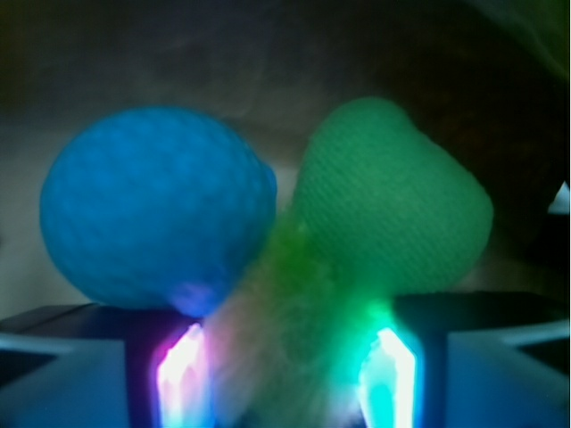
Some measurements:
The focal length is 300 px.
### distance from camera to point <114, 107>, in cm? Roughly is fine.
The depth of point <114, 107> is 7 cm.

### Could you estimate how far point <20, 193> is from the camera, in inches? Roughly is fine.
The z-distance from the camera to point <20, 193> is 3 in.

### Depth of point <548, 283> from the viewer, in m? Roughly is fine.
Measured from the camera, point <548, 283> is 0.08 m away.

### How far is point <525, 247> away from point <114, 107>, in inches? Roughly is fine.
The estimated distance from point <114, 107> to point <525, 247> is 5 in.

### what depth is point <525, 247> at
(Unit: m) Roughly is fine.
The distance from the camera to point <525, 247> is 0.08 m.

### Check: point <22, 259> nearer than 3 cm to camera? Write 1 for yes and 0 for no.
0

